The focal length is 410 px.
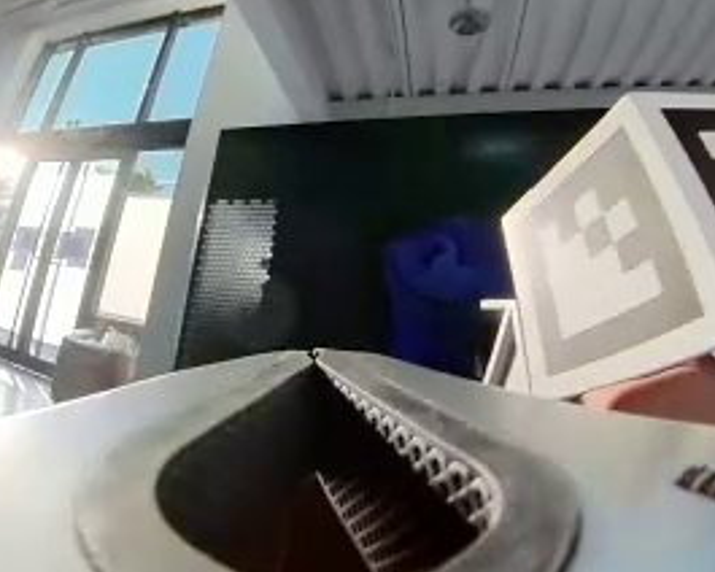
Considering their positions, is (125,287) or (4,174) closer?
(125,287)

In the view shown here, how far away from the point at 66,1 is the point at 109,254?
394.1 centimetres

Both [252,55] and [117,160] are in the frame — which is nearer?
[252,55]

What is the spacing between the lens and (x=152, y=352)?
121.34 inches

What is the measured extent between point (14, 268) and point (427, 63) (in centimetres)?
483.5

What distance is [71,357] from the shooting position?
9.766ft

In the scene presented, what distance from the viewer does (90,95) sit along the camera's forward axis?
4.159 metres

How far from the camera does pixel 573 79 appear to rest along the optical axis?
8.646 ft

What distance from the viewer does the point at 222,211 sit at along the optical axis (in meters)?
0.322

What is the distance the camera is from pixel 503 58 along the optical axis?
2.434 meters

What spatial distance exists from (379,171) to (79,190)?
483.1 centimetres

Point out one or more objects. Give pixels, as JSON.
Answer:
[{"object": "cloth", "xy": [441, 279]}]

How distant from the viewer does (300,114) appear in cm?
285.1

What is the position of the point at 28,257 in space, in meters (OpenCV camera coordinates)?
(-3.673, -0.092, 3.826)

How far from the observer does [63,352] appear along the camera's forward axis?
9.785 ft

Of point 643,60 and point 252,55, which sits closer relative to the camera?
point 643,60

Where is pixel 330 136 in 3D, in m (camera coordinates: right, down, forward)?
(-0.021, -0.121, 0.317)

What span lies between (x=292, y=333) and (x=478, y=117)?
0.217 m
